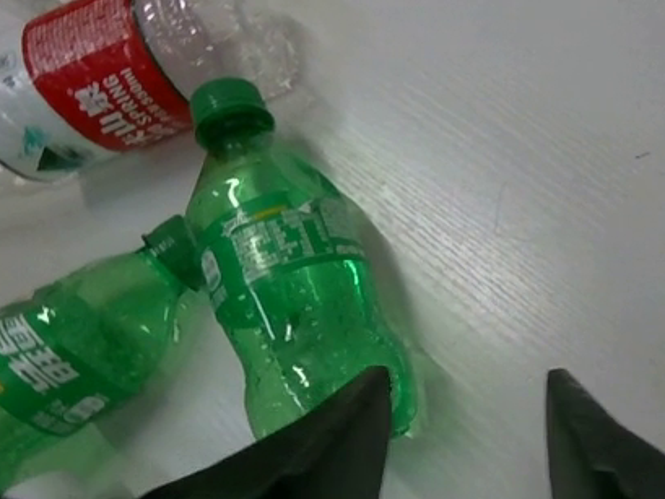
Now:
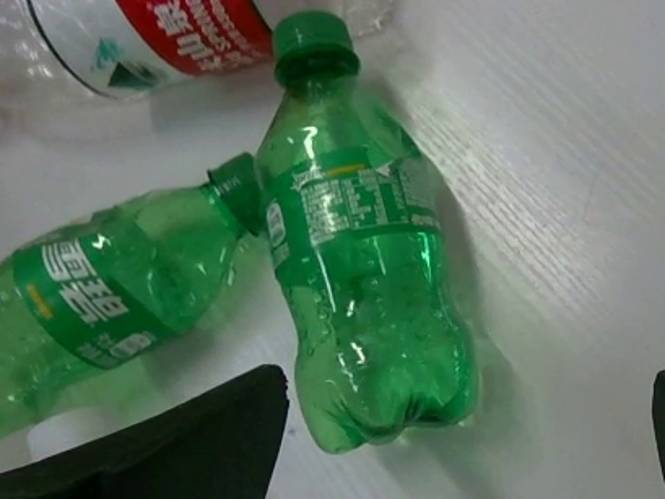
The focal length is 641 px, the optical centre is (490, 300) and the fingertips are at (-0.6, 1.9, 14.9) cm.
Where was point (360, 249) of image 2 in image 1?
[291, 281]
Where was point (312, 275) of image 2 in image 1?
[250, 310]
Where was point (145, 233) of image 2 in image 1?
[87, 301]
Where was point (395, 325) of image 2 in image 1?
[333, 346]
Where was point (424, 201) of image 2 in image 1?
[347, 233]
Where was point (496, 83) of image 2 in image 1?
[401, 124]
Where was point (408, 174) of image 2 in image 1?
[329, 210]
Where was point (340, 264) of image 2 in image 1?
[275, 299]
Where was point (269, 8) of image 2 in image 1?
[183, 81]
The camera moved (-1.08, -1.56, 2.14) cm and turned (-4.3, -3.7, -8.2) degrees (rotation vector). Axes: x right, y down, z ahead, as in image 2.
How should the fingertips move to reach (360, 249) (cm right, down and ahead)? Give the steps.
In image 1: (291, 281)
Lens distortion: small
Corrected for the turn = (291, 281) rotated by (4.3, 3.7, 8.2) degrees = (342, 209)
Shift in y = 209 - 249 = -40 px
Pixels from centre = 209 - 300 = -91 px
Depth = (focal length * move down - pixels from centre * move ahead) / shift = (641 * (-1.56) - (-91) * 2.14) / (-40) = (-999.96 - (-194.74)) / (-40) = -805.22 / (-40) = 20.1 cm
Right of the camera = (x - centre x) * depth / focal length = (360 - 490) * 20.1 / 641 = -4.1 cm
Down from the camera = (y - centre y) * depth / focal length = (249 - 300) * 20.1 / 641 = -1.6 cm
From the fingertips = (right, down, depth) - fingertips = (-4.1, -1.6, 20.1) - (-0.6, 1.9, 14.9) = (-3.5, -3.5, 5.2) cm
Between the fingers? no
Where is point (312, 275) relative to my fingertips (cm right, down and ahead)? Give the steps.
In image 1: (250, 310)
Lens distortion: small
Corrected for the turn = (250, 310) rotated by (4.3, 3.7, 8.2) degrees = (300, 231)
Shift in y = 231 - 275 = -44 px
Pixels from centre = 231 - 300 = -69 px
Depth = (focal length * move down - pixels from centre * move ahead) / shift = (641 * (-1.56) - (-69) * 2.14) / (-44) = (-999.96 - (-147.66)) / (-44) = -852.3 / (-44) = 19.4 cm
Right of the camera = (x - centre x) * depth / focal length = (312 - 490) * 19.4 / 641 = -5.4 cm
Down from the camera = (y - centre y) * depth / focal length = (275 - 300) * 19.4 / 641 = -0.8 cm
From the fingertips = (right, down, depth) - fingertips = (-5.4, -0.8, 19.4) - (-0.6, 1.9, 14.9) = (-4.8, -2.7, 4.5) cm
Between the fingers? no
